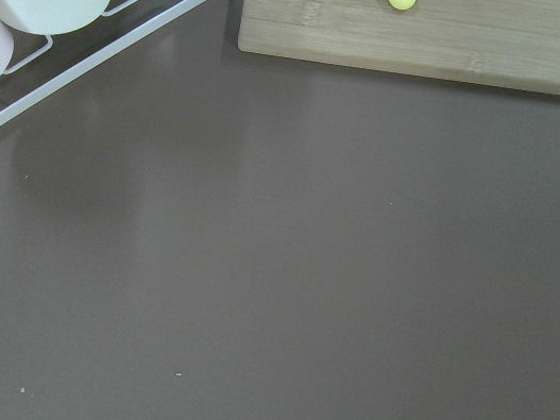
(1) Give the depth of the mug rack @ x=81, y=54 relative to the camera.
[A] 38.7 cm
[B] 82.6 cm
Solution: A
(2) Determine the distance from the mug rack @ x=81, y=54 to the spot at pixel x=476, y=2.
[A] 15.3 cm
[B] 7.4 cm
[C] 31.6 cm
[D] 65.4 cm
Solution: C
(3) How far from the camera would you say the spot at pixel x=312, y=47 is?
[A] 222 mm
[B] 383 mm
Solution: B
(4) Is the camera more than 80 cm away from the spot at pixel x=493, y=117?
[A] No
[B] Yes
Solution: A
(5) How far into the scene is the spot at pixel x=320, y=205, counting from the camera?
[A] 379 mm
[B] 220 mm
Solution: A
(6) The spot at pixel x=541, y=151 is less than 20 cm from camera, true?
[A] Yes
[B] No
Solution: B
